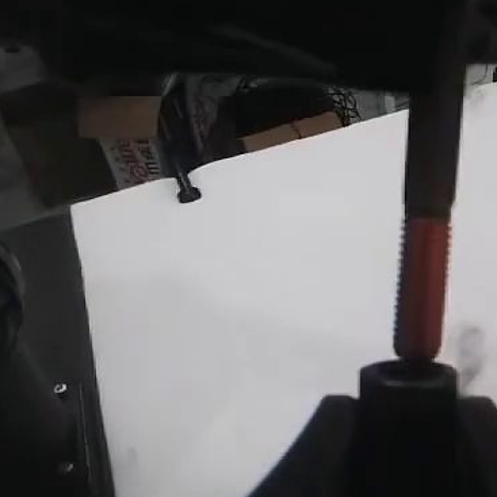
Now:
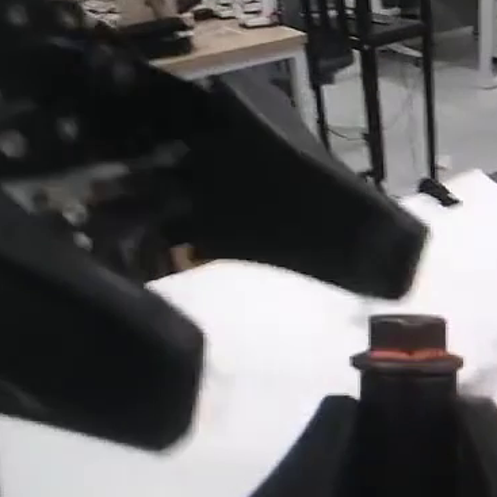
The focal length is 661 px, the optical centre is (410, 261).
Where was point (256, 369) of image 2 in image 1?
[323, 249]
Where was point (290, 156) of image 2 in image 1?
moved
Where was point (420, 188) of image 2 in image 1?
out of view
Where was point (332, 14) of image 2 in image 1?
out of view
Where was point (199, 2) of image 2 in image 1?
out of view
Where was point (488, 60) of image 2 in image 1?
out of view
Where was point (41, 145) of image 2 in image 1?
out of view
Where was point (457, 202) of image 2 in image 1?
out of view
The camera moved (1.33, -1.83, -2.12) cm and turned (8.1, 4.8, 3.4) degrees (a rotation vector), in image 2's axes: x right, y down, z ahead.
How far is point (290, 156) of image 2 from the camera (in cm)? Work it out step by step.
In image 1: it moved, so can't triangulate
Depth by eye ~ 17.2 cm
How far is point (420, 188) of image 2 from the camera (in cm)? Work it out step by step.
In image 1: out of view, so can't triangulate
Depth by eye ~ 89.3 cm
